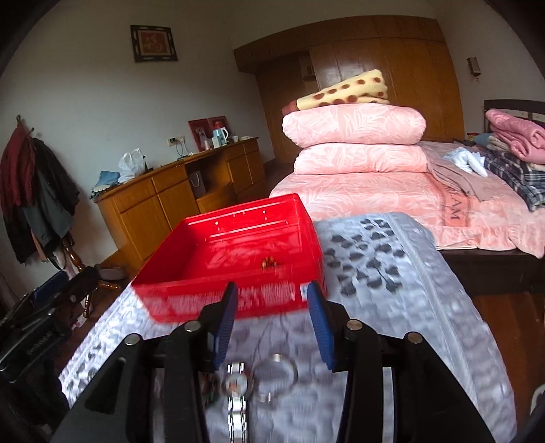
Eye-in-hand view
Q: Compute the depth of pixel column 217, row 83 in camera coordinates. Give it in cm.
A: approx. 261.5 cm
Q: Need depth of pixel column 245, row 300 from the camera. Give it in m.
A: approx. 0.221 m
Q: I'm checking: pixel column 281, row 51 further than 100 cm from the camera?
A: yes
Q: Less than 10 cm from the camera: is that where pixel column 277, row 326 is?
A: no
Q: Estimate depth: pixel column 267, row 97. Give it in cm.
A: approx. 358.3 cm
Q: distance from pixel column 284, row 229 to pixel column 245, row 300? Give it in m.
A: approx. 0.225 m
